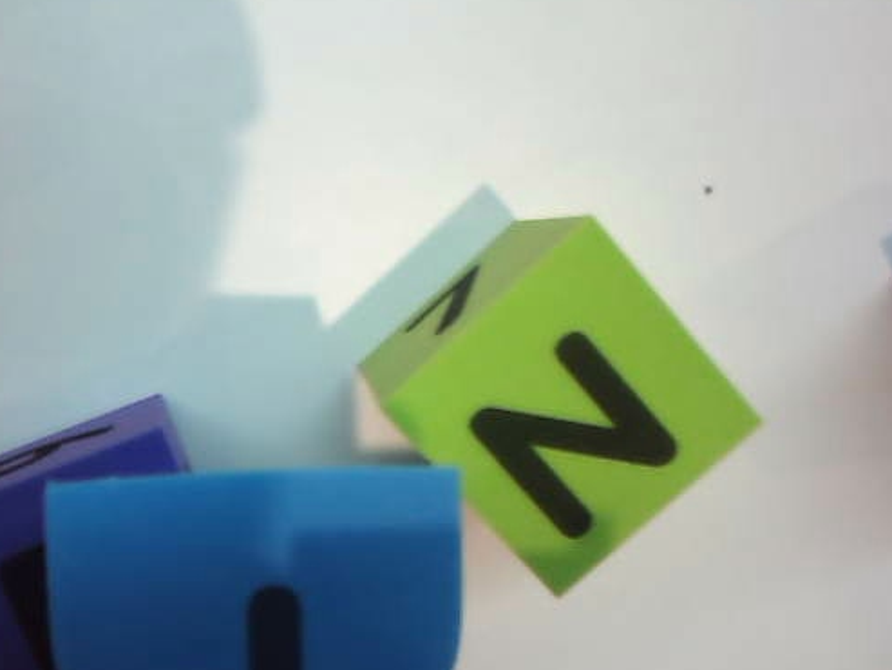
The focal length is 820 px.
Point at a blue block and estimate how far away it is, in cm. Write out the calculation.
Location: (256, 627)
Endpoints: (57, 657), (457, 644)
Apparent span = √((457 − 57)² + (657 − 644)²) = 400 px
Actual span ≈ 4.7 cm
Distance from the camera = focal length × actual span ÷ apparent span = 820 × 4.7 ÷ 400 = 9.6 cm
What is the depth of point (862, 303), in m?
0.199
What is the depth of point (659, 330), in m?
0.145
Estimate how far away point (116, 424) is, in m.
0.173
